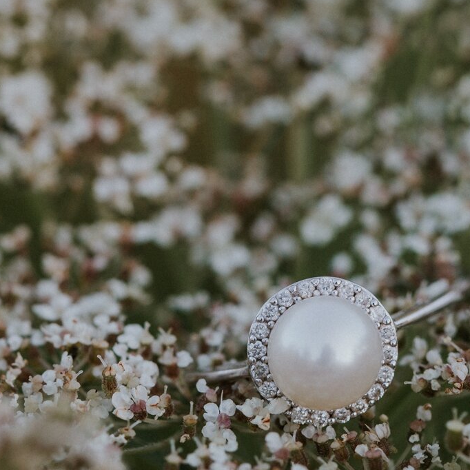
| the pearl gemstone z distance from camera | 8.1 centimetres |
